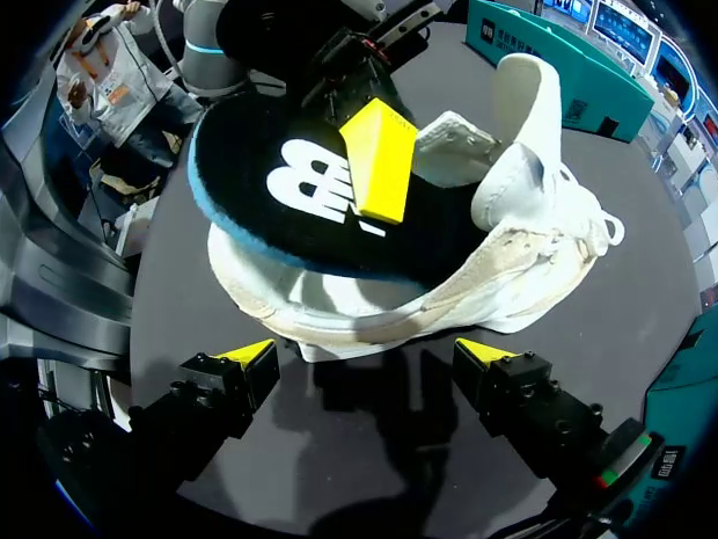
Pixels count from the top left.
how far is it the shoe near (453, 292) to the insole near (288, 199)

6.7 centimetres

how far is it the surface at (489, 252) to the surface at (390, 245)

3.4 centimetres

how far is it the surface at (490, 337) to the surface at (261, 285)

16.5 centimetres

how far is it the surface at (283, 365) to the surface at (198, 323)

10.0 centimetres

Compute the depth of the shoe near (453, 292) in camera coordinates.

8.8 centimetres

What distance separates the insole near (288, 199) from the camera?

6.0 centimetres

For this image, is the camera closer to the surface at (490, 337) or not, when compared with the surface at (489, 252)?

no

